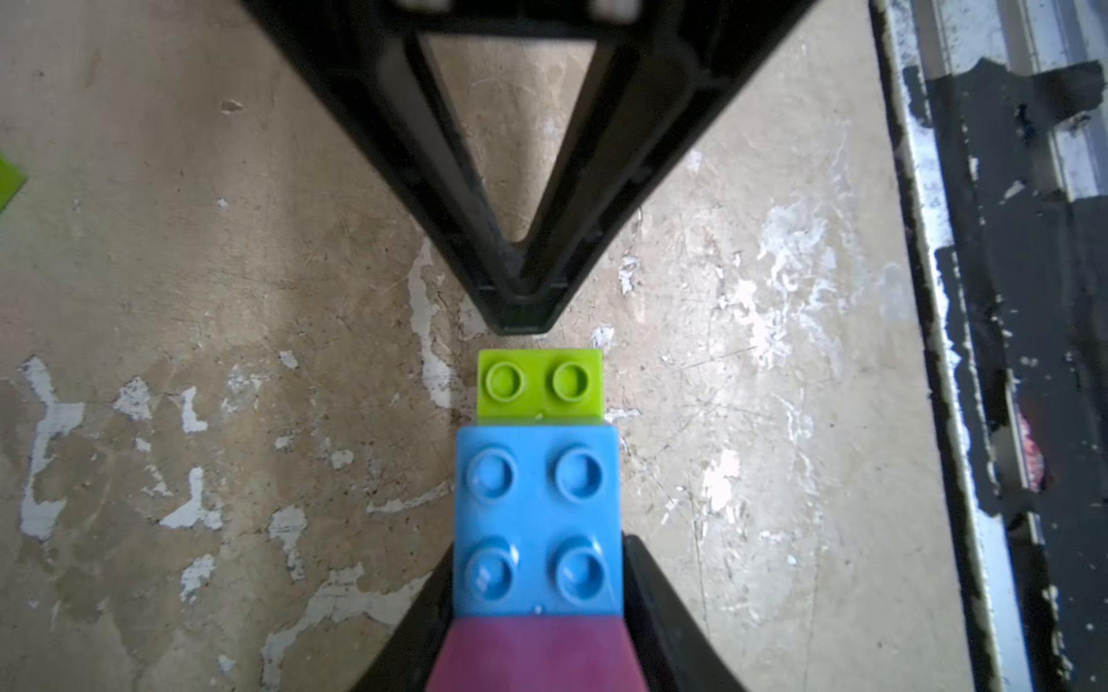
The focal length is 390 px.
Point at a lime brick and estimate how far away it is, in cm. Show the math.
Position in the image: (540, 384)
Opposite edges: (477, 387), (603, 386)
Span in pixels = √((603 - 477)² + (387 - 386)²) = 126 px
Actual span ≈ 3.0 cm
Distance from the camera = focal length · actual span / span in pixels = 390 · 3.0 / 126 = 9.3 cm
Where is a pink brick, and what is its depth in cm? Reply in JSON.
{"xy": [534, 653], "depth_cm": 6.2}
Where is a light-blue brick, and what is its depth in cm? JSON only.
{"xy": [537, 521], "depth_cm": 7.3}
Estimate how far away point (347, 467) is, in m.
0.135
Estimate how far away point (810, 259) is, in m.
0.137
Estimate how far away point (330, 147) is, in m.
0.151
